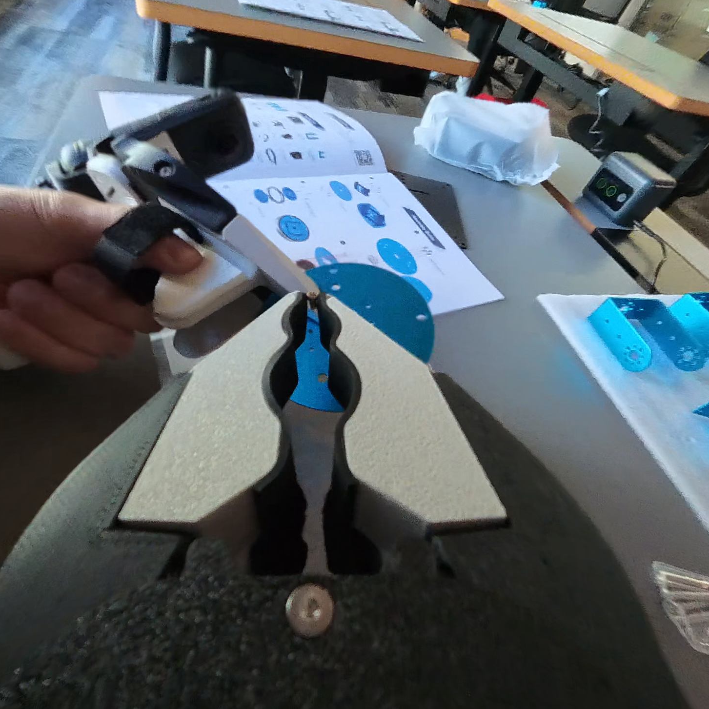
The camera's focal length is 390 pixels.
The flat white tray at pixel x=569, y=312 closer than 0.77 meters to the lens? yes
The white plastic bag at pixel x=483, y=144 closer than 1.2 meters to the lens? yes
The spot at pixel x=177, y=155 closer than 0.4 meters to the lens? yes
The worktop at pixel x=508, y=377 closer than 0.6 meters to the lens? yes
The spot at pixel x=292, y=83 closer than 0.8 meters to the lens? no
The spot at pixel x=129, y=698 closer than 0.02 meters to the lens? no
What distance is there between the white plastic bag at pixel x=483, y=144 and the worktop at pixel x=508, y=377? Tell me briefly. Straight-line distance, the white plastic bag at pixel x=483, y=144 to the worktop at pixel x=508, y=377: 0.34 meters.
